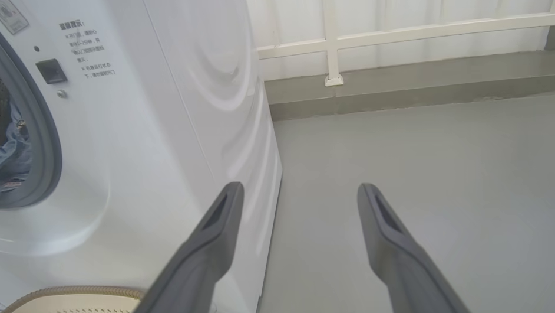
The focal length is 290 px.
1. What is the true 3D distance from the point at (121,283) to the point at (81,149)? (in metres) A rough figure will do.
0.25 m.
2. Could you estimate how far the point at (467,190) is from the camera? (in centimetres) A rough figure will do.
68 cm.
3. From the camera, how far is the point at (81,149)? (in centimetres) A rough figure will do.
34 cm.
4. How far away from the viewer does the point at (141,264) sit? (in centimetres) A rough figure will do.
43 cm.
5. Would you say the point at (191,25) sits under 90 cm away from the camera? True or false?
True.
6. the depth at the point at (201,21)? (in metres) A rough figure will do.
0.39 m.
